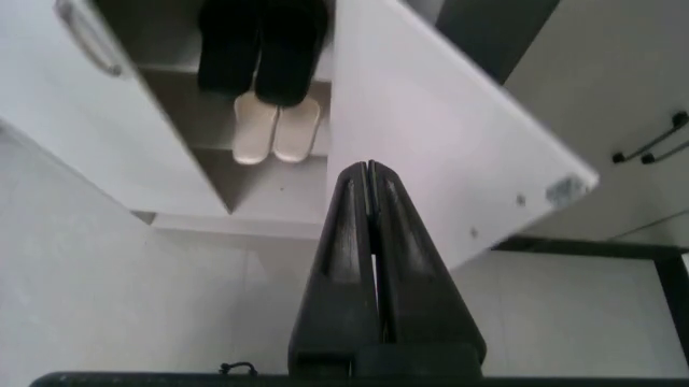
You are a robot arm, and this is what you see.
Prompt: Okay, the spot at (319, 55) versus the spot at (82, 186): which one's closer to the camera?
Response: The spot at (319, 55).

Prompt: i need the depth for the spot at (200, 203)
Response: 84.7 cm.

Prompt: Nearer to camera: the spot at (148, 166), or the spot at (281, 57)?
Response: The spot at (281, 57).

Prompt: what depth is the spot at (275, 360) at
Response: 86.0 cm.

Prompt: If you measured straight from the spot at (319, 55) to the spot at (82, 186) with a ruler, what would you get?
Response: 87.1 cm.

